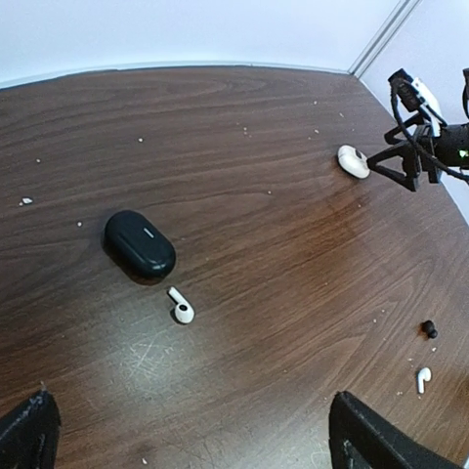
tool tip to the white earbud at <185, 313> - 0.17 m.
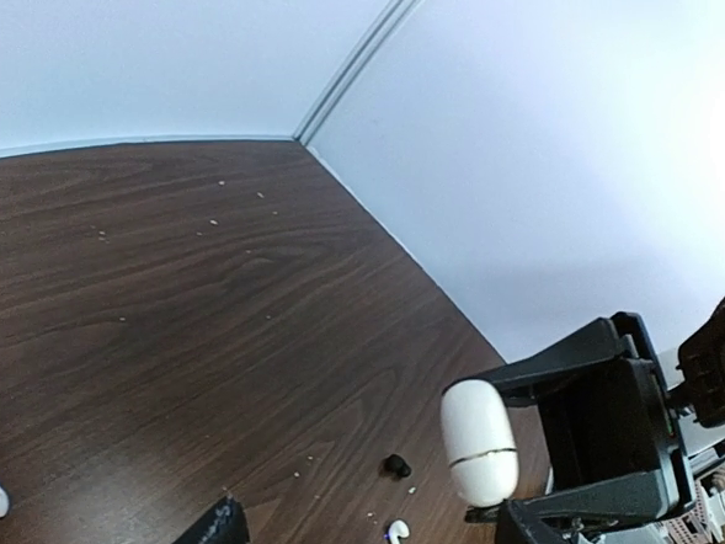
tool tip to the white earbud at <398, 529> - 0.27 m.
